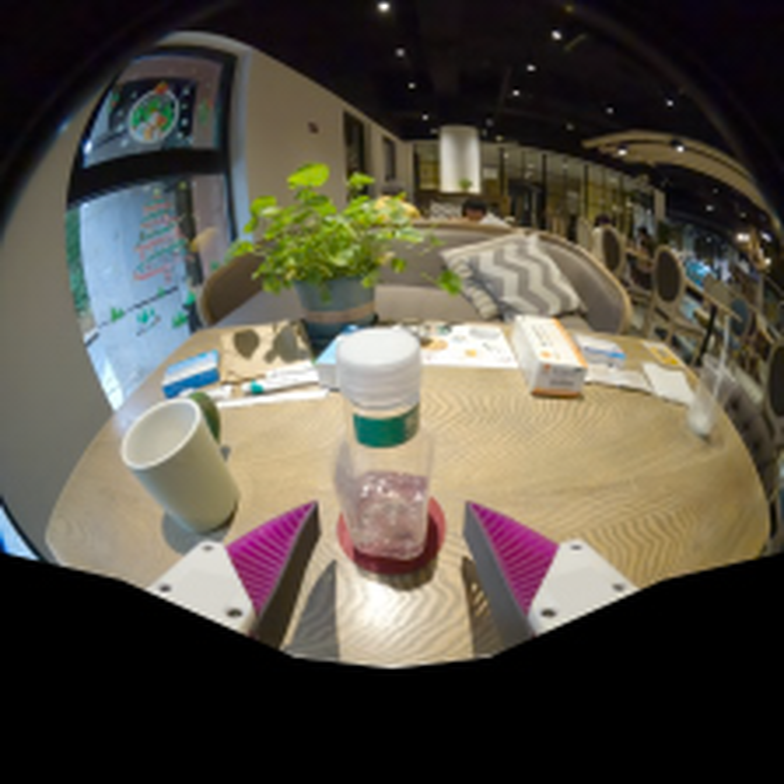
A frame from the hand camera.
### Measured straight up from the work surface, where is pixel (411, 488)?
It's 9.3cm up.

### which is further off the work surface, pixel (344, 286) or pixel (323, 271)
It's pixel (323, 271).

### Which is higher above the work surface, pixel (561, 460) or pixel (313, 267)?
It's pixel (313, 267).

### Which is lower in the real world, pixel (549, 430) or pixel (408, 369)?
Pixel (549, 430) is lower.

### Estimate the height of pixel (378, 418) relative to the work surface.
It's 14.0cm up.

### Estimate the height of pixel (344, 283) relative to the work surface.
Its height is 10.7cm.

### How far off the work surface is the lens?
The camera is at 22.7cm.

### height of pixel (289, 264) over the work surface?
It's 14.8cm up.

